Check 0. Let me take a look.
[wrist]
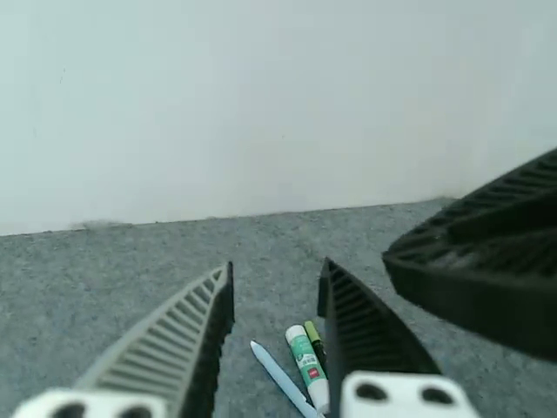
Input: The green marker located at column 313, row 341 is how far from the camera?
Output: 370 mm
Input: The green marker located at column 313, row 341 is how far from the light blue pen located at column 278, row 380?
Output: 52 mm
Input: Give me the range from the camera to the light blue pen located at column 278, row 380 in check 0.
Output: 336 mm
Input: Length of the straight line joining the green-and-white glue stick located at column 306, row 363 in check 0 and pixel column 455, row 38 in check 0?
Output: 476 mm
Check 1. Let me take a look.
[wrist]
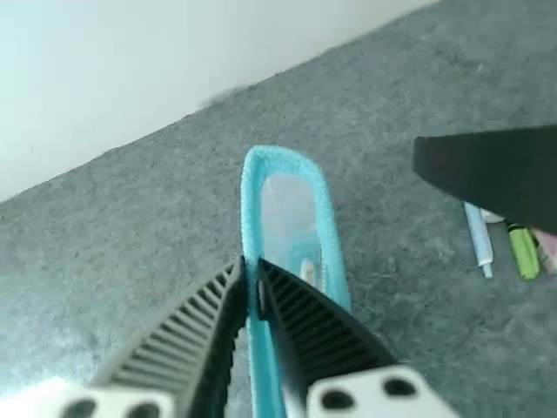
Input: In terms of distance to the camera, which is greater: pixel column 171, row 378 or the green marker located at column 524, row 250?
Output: the green marker located at column 524, row 250
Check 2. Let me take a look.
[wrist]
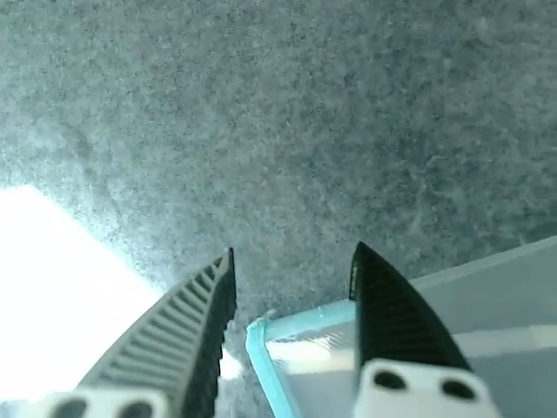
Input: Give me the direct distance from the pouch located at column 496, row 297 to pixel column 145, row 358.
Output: 182 mm
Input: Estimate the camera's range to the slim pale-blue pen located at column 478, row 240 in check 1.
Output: 329 mm
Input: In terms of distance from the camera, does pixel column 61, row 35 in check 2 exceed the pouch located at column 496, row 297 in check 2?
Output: yes
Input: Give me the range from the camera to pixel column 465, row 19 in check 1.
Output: 466 mm
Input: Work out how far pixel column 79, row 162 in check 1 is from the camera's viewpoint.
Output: 488 mm
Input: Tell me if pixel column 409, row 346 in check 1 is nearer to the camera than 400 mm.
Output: yes
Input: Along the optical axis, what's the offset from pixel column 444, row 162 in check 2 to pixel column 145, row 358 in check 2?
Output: -125 mm
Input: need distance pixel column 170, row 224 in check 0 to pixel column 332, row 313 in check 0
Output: 431 mm
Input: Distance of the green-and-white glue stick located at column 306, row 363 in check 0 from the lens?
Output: 350 mm
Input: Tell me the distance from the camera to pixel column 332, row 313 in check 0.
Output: 103 mm
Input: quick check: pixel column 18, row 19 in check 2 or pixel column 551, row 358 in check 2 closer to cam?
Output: pixel column 551, row 358 in check 2
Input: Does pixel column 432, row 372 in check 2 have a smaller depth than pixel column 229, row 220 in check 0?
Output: yes
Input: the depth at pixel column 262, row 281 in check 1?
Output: 121 mm
